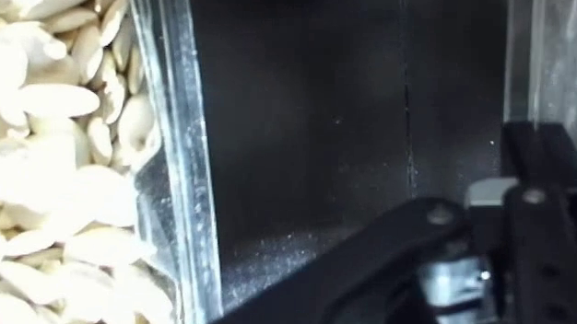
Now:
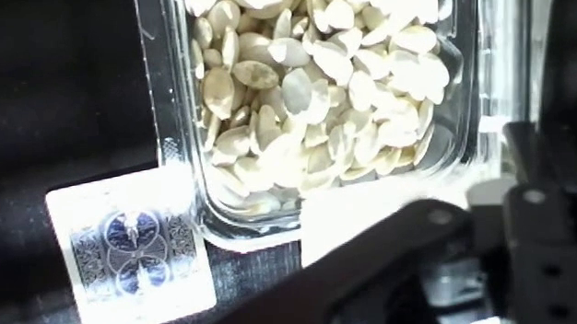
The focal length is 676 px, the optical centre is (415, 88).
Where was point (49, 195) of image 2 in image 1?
out of view
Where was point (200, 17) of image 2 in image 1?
out of view
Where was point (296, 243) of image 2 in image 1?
out of view
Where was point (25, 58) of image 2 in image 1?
out of view
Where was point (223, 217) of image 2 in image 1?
out of view
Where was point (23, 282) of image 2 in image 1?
out of view
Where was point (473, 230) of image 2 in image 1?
on the gripper
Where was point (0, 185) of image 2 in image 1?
out of view
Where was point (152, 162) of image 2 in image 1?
out of view
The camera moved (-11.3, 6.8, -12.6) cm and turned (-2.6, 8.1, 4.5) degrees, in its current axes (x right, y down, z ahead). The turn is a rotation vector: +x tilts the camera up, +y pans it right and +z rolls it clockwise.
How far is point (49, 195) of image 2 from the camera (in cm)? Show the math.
Match in image 1: out of view, so can't triangulate
Estimated depth: about 31.5 cm
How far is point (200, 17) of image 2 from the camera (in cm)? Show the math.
Match in image 1: out of view, so can't triangulate
Estimated depth: about 28.3 cm
